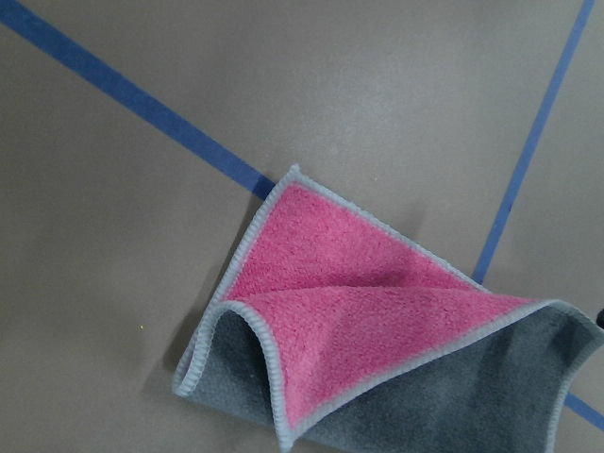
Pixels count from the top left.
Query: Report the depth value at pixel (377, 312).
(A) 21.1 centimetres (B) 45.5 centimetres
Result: (A) 21.1 centimetres
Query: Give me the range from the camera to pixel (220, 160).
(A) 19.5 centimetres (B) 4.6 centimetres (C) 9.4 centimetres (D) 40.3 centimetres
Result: (A) 19.5 centimetres
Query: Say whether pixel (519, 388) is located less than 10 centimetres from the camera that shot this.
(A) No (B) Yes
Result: (A) No
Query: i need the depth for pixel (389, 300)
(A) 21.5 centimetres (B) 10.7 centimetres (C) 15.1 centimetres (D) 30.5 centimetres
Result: (A) 21.5 centimetres
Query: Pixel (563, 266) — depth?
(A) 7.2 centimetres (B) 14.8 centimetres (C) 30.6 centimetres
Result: (C) 30.6 centimetres
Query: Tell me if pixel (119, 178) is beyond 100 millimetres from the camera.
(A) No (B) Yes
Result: (B) Yes
